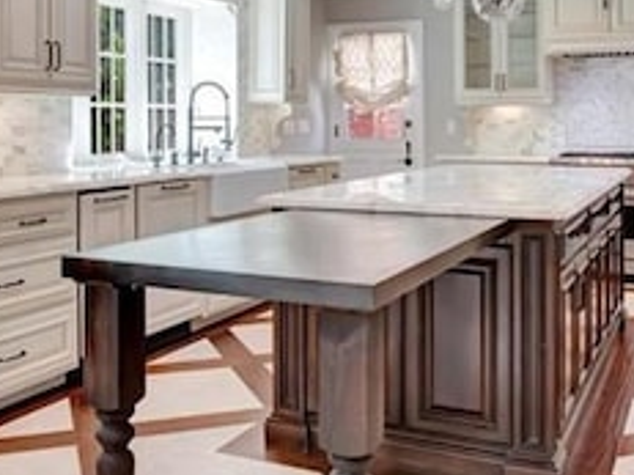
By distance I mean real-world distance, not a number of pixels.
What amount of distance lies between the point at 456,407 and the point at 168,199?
224 cm

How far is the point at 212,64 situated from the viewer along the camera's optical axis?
21.0ft

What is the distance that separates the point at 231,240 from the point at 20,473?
1387 millimetres

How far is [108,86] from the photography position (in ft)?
18.0

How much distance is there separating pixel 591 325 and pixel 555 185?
62 cm

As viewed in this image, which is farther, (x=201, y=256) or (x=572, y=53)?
(x=572, y=53)

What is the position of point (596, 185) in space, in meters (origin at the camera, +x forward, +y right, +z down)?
(3.73, 1.20, -0.23)

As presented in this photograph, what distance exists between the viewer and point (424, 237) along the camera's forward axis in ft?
7.66

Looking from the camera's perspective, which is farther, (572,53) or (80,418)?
(572,53)

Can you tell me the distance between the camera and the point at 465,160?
7136 mm

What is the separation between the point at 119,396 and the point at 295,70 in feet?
16.3

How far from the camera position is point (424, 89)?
7620mm

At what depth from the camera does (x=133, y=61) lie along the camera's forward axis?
573 cm

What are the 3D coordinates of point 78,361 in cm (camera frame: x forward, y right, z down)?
(404, -108, 55)

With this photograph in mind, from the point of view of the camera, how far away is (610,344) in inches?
177

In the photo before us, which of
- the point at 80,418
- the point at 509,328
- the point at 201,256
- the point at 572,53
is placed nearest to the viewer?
the point at 201,256

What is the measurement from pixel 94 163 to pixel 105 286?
344 cm

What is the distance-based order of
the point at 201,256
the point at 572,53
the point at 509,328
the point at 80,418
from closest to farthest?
the point at 201,256, the point at 509,328, the point at 80,418, the point at 572,53

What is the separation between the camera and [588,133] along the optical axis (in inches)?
275

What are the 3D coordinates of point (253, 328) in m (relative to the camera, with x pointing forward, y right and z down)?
(5.26, -0.37, 0.53)

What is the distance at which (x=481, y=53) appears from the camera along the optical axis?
7.02 metres

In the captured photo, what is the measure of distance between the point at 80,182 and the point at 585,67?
447 cm
